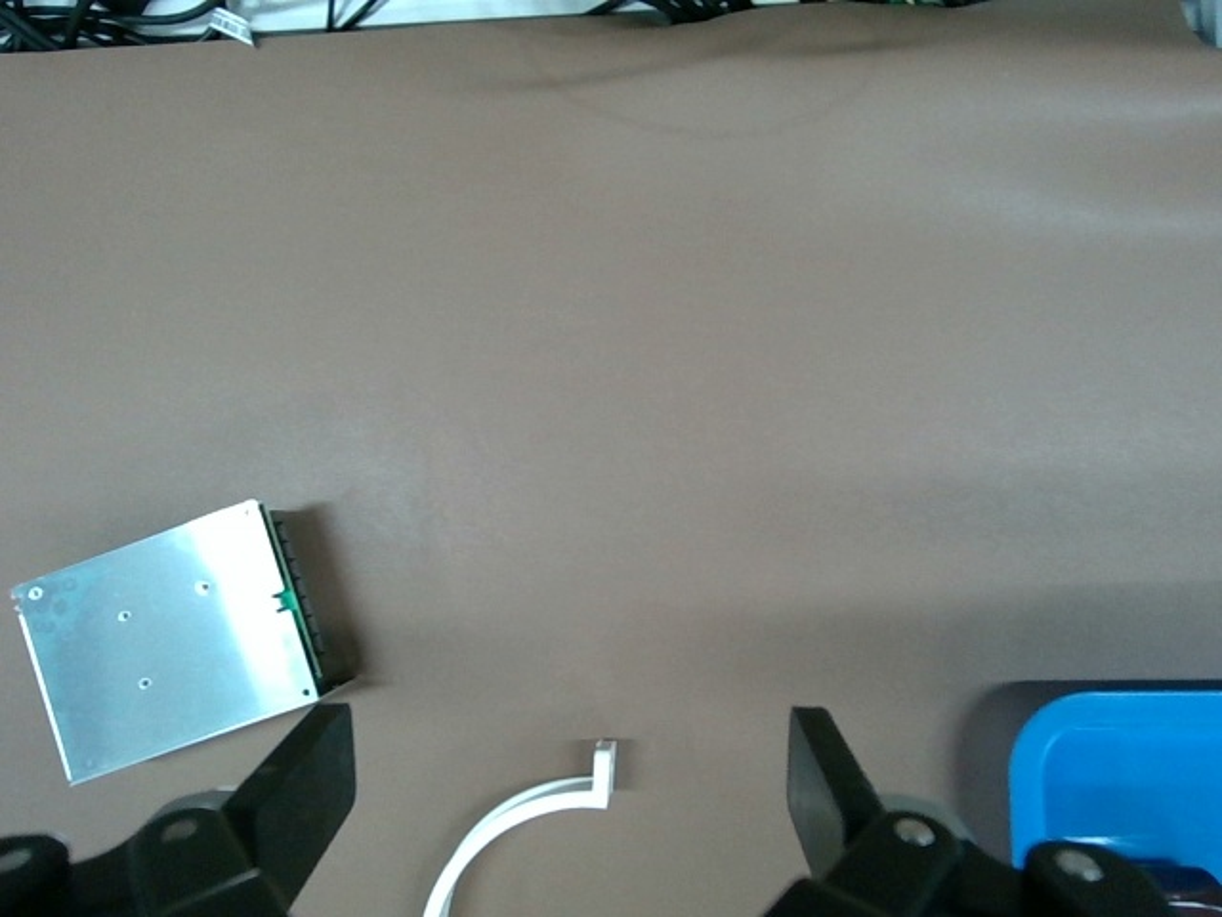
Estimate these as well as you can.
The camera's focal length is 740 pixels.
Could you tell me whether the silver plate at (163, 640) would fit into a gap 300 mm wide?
Yes.

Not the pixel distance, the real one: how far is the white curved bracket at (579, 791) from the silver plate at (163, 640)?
Roughly 207 mm.

